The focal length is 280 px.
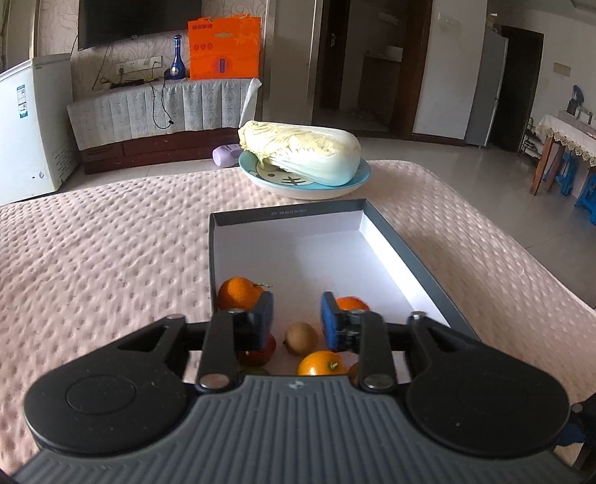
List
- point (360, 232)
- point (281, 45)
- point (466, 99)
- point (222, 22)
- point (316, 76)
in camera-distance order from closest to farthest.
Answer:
point (360, 232)
point (222, 22)
point (281, 45)
point (316, 76)
point (466, 99)

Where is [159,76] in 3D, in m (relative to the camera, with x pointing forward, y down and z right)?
(1.534, -1.097, -0.963)

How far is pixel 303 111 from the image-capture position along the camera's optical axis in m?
1.998

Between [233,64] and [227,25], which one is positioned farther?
[233,64]

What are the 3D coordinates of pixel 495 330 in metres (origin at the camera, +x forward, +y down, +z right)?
(0.212, 0.096, 0.196)

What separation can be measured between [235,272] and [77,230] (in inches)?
9.66

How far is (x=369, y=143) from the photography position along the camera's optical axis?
7.417ft

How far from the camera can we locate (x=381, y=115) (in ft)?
9.321

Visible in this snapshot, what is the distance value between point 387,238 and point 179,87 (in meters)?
1.527

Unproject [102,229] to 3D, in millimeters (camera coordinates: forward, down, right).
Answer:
(299, -5, -255)

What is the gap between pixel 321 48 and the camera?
1745mm

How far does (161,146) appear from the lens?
1481 mm

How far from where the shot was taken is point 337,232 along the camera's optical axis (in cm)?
32.0

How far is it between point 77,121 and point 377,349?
1.904 meters

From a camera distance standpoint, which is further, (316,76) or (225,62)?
(316,76)

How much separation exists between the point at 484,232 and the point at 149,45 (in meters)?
2.103

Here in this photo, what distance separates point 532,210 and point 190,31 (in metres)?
2.681

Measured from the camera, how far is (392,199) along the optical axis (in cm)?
41.0

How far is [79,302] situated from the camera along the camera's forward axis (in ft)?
0.672

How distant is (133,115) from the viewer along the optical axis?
4.330ft

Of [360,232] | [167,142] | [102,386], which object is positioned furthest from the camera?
[167,142]

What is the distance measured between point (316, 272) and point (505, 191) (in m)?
2.387

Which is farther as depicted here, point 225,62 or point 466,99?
point 466,99
